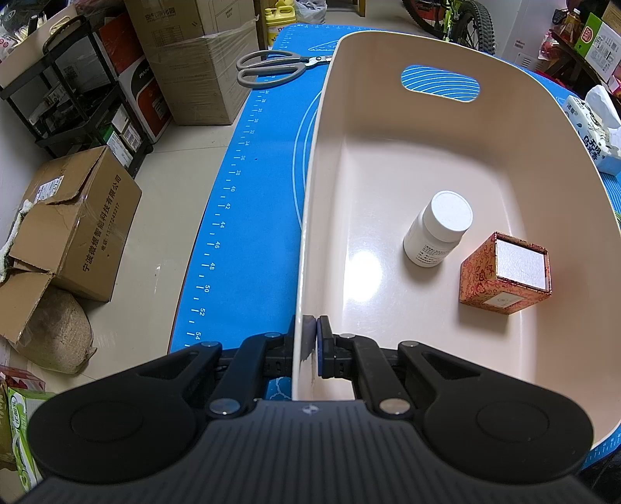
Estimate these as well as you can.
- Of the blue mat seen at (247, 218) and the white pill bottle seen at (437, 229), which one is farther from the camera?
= blue mat
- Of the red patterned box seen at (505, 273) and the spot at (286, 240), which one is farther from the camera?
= spot at (286, 240)
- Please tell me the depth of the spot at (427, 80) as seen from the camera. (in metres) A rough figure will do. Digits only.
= 0.34
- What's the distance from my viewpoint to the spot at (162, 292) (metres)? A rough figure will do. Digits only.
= 0.69
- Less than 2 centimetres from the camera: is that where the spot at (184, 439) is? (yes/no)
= No
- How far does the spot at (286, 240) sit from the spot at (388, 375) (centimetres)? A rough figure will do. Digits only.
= 18
